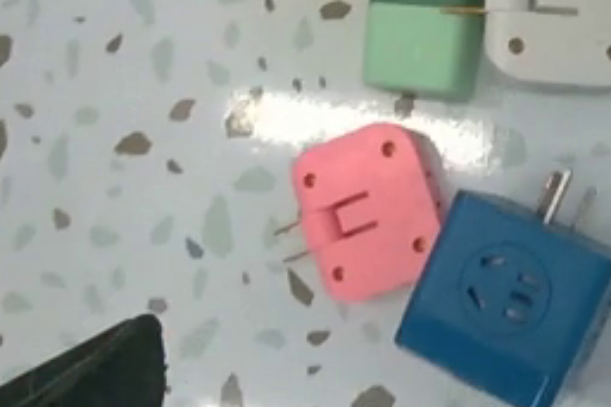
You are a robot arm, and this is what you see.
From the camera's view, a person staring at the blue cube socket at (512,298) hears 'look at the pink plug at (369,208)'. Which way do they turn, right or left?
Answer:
Left
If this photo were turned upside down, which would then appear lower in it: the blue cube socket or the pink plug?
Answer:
The pink plug
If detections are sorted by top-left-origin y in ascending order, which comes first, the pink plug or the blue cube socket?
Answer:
The pink plug
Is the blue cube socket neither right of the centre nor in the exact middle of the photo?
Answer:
No
